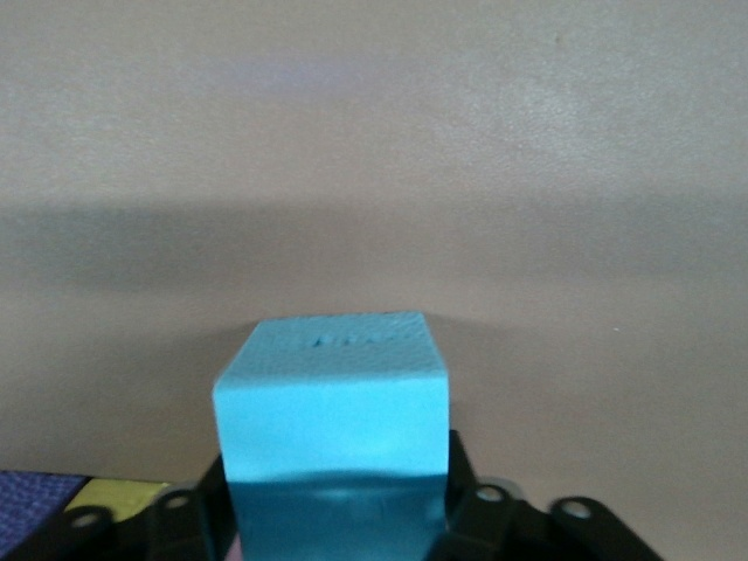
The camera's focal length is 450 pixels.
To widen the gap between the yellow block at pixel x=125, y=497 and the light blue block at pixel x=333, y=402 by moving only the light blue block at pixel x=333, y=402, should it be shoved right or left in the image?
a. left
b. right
b
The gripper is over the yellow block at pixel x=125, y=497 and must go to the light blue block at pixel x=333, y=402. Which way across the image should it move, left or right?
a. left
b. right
b
